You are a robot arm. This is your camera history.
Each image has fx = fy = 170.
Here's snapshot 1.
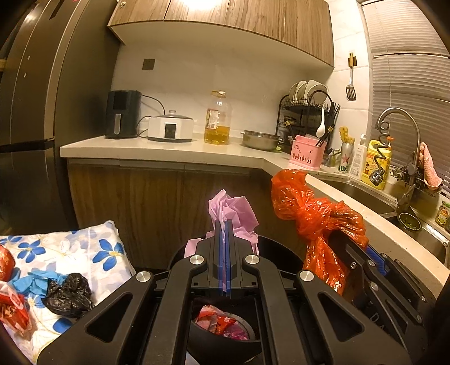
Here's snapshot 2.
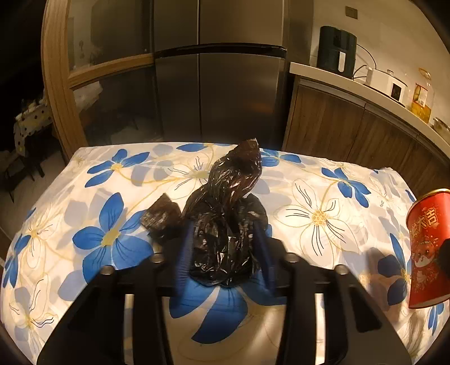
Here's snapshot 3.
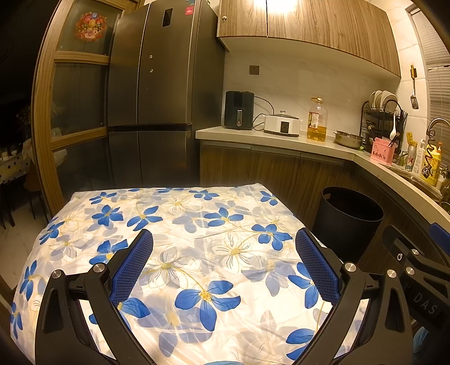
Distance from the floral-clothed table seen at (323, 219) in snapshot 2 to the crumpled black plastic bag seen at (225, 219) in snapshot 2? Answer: 118 mm
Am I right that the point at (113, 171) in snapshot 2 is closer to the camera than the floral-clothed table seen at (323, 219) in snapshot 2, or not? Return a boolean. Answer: False
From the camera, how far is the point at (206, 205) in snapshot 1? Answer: Estimated at 800 mm.
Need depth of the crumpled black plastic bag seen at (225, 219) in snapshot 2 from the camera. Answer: The depth is 111 mm.
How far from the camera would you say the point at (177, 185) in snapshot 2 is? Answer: It's about 198 mm away.
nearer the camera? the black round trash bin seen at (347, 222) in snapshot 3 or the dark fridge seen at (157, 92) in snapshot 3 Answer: Pretty sure it's the black round trash bin.
